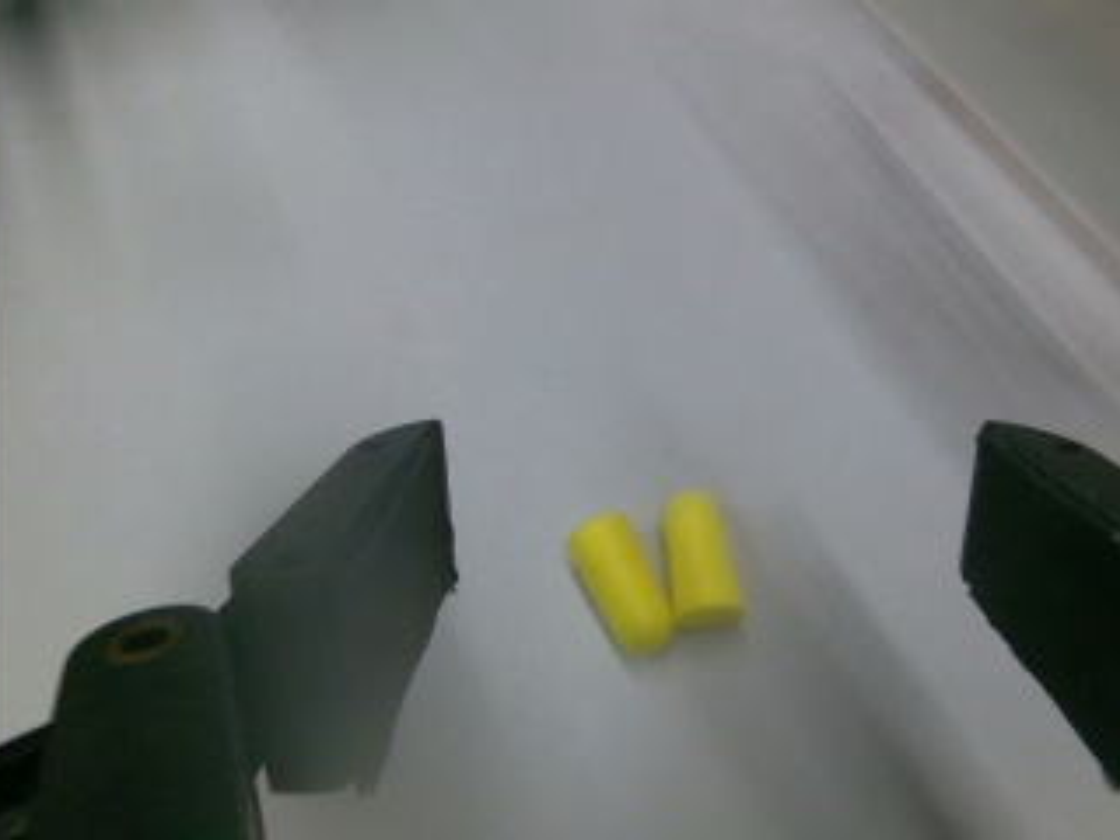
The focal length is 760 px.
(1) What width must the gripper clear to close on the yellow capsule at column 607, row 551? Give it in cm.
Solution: 1.2
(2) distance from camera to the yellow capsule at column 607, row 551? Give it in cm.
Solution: 14.0
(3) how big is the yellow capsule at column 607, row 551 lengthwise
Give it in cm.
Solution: 2.6
